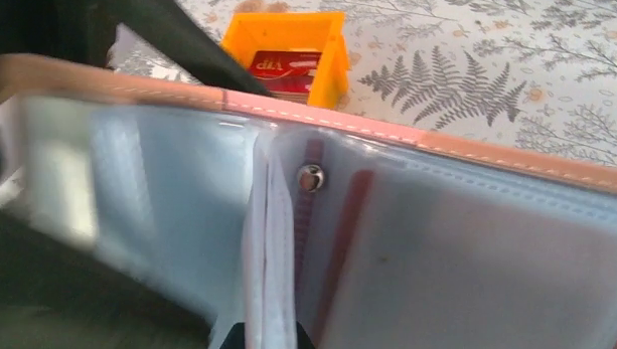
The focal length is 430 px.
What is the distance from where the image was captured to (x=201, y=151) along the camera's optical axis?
9.3cm

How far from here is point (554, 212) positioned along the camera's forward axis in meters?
0.089

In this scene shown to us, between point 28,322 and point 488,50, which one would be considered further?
point 488,50

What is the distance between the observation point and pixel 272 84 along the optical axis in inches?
17.81

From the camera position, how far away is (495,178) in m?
0.089

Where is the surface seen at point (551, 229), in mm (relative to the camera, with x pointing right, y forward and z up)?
(47, 90, -11)

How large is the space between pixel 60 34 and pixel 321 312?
0.107 metres

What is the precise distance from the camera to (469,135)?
16.47 inches

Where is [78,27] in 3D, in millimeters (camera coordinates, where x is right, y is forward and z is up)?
(-65, 118, 42)

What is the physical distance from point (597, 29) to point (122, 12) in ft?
1.567

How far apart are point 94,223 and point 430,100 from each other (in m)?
0.396

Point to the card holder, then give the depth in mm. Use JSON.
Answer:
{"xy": [489, 279], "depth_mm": 95}

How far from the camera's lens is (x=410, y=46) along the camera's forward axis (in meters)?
0.487

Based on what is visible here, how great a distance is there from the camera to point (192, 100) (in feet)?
0.300

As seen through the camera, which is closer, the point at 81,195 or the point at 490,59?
the point at 81,195

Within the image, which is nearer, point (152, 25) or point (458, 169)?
point (458, 169)

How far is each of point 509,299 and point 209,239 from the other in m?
0.066

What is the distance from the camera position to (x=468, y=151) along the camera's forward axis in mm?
88
